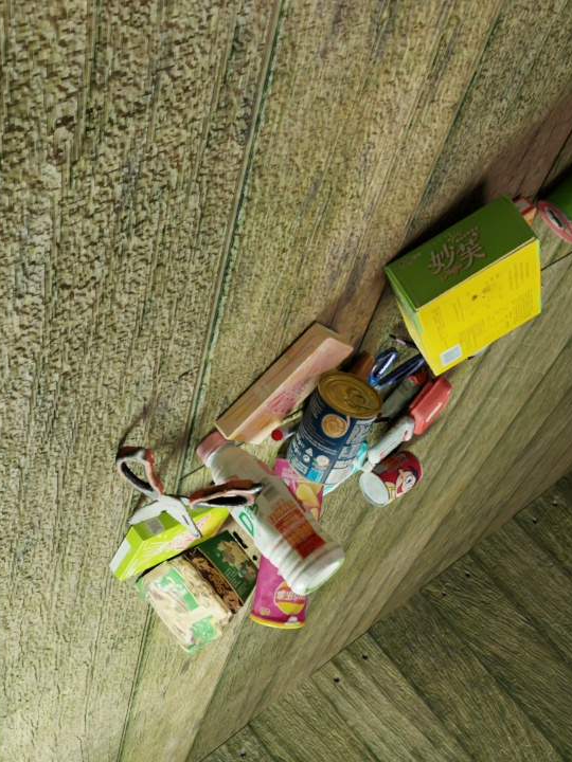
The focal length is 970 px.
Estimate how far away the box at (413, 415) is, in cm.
143.7
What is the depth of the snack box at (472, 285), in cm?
111.6
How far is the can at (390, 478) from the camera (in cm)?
164.0
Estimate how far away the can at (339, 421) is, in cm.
108.9
